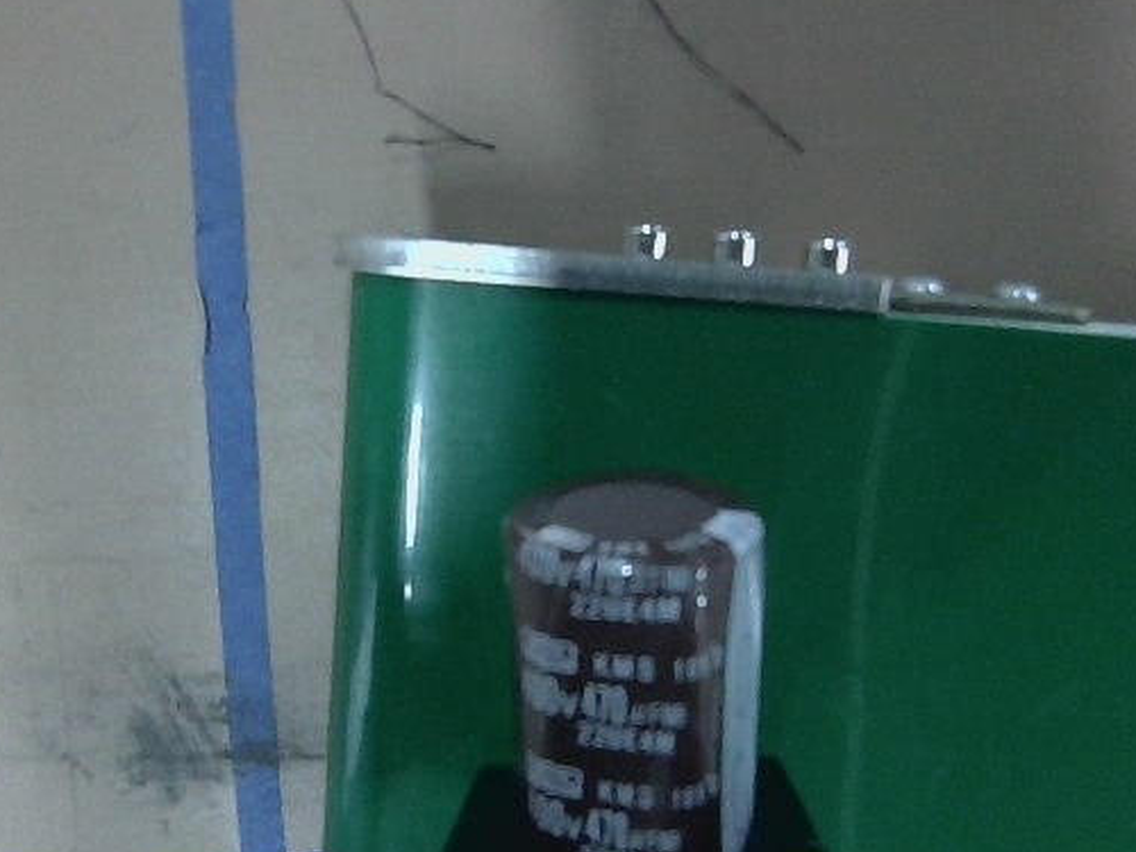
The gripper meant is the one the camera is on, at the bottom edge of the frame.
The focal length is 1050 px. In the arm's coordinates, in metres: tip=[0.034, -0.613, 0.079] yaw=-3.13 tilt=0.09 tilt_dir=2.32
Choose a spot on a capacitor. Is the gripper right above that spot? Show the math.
Capacitor: at (635, 569)
Where the gripper would land: (619, 824)
Gap right in the picture ~ -0.002 m
Gap up in the picture ~ 0.050 m
Picture right, in the arm's axes = (cos(yaw), sin(yaw)) = (cos(-3.13), sin(-3.13)) = (-1.000, -0.012)
Picture up, in the arm's axes = (-sin(yaw), cos(yaw)) = (0.012, -1.000)
Move = gap right * picture right + gap up * picture up = -0.002 * (-1.000, -0.012) + 0.050 * (0.012, -1.000) = (0.003, -0.050) m
New position = tip + move = (0.034, -0.613) + (0.003, -0.050) = (0.037, -0.663) m
Length of the move = sqrt(0.003**2 + (-0.050)**2) = 0.050 m
Lined up (within 0.02 m)? 0.050 >= 0.02, so no
